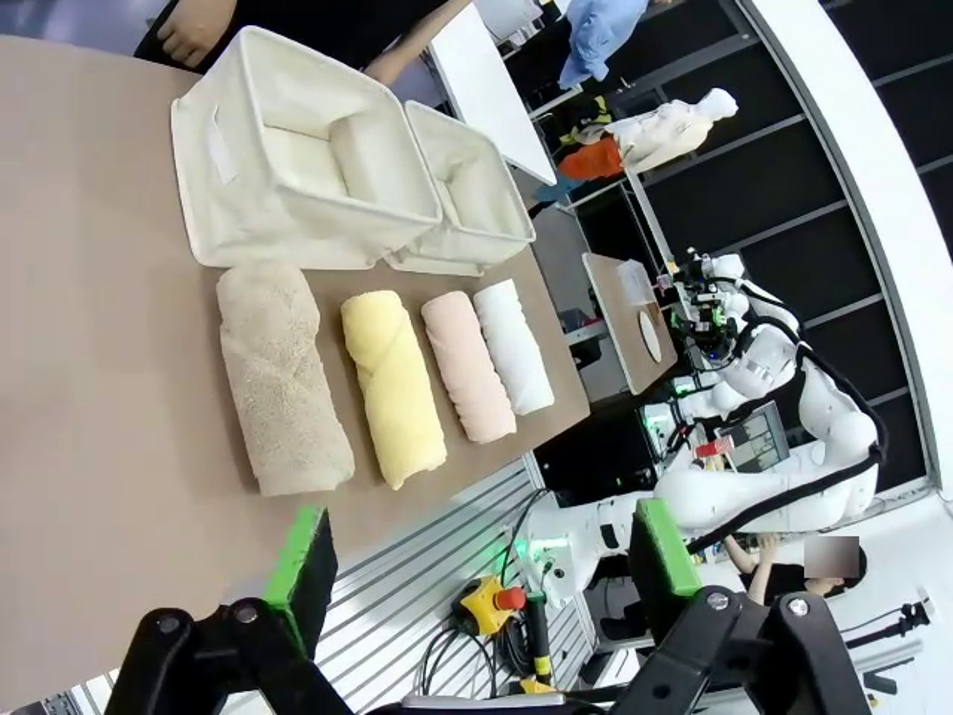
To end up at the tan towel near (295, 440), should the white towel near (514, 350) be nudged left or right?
left

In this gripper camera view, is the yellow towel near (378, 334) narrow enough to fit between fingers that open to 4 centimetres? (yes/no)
no

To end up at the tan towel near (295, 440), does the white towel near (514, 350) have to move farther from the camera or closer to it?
closer

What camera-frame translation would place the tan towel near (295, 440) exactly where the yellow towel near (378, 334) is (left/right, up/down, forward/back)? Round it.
right by 4 centimetres, up by 10 centimetres, forward by 16 centimetres

